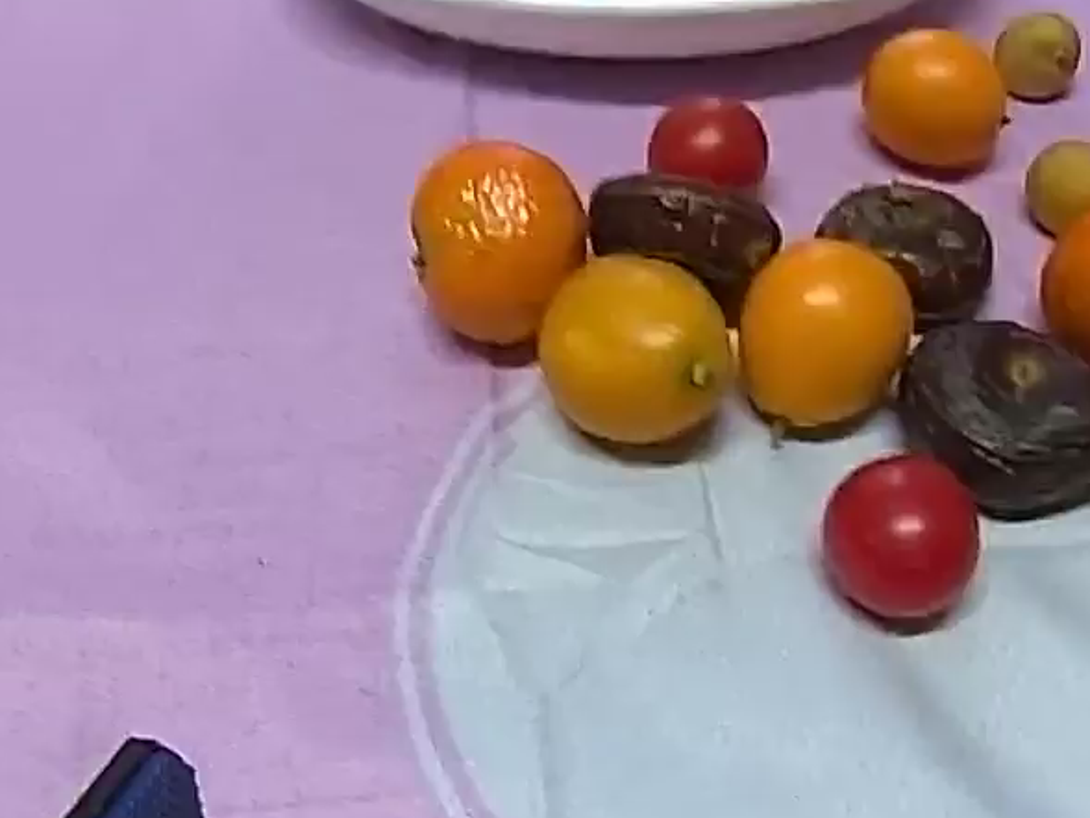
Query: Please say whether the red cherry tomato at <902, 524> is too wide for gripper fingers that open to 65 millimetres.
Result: no
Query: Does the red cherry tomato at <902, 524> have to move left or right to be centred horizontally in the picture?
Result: left
